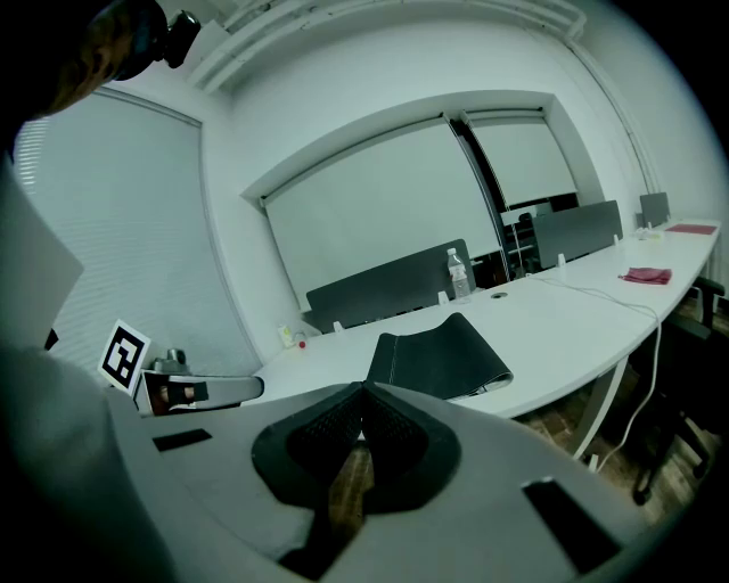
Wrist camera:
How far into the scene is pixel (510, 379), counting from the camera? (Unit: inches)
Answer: Pixel (510, 379) sits about 9.3 in away.
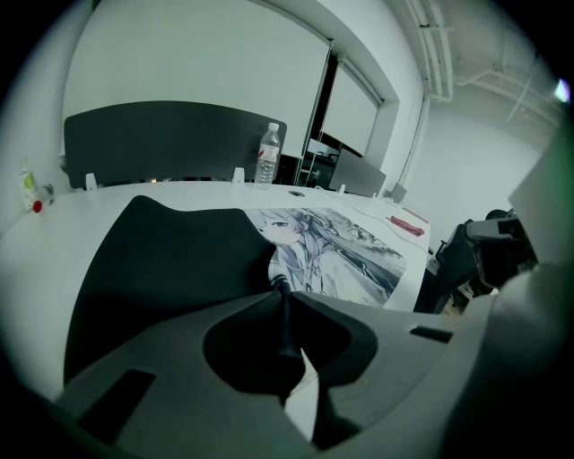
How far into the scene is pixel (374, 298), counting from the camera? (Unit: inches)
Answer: Pixel (374, 298) sits about 6.3 in away.
